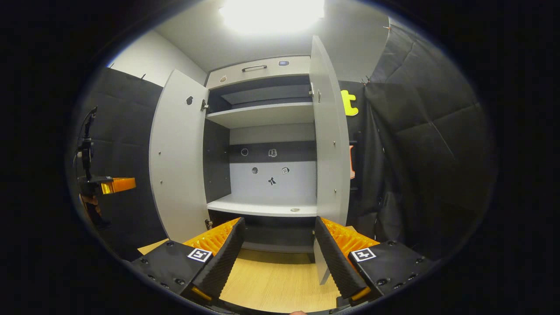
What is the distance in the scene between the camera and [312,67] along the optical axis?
1.268ft

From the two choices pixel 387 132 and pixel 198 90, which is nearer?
pixel 198 90

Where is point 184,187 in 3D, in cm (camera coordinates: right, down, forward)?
(-37.8, 12.1, 45.0)

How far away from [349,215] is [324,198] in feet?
2.857

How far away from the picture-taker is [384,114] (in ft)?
2.364

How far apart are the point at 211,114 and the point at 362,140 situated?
1.064 m

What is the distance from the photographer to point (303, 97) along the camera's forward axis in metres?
0.735

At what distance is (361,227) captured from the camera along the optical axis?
951 mm

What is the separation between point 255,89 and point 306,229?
37.39 inches

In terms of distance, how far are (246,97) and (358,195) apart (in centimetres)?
114.2

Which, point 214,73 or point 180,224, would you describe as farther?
point 214,73

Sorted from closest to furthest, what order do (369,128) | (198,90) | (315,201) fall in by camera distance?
(198,90)
(315,201)
(369,128)

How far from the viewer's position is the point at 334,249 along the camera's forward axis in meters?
0.080

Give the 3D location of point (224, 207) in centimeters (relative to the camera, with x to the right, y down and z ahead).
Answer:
(-25.7, 23.8, 57.0)

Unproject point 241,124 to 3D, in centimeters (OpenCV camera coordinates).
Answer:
(-22.0, -22.9, 73.5)

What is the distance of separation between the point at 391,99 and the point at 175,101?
1103mm

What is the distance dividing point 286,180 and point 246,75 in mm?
672

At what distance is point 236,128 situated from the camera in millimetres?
833

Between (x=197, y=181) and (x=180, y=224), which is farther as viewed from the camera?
(x=197, y=181)

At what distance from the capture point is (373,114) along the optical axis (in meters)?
0.902

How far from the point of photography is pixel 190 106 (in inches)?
17.86

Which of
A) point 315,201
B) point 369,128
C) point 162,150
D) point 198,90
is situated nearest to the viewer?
point 162,150

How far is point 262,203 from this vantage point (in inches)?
25.86
